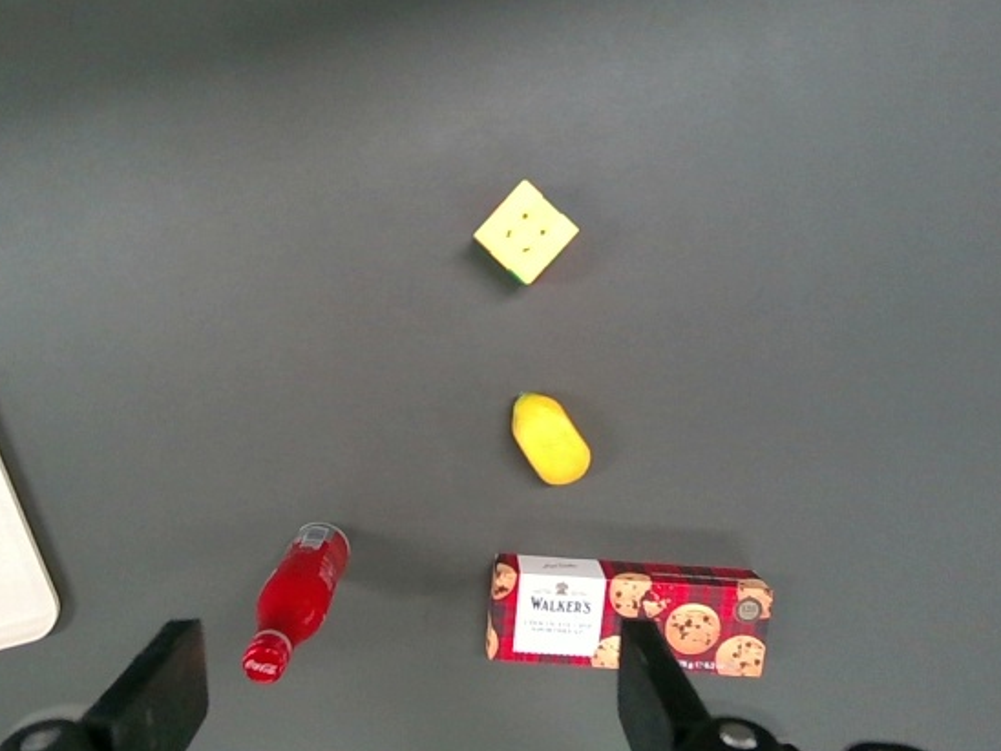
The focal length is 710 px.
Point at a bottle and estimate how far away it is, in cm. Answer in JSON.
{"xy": [296, 596], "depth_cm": 51.5}
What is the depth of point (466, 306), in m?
0.597
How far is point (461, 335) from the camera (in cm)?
60.1
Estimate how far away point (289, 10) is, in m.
0.554
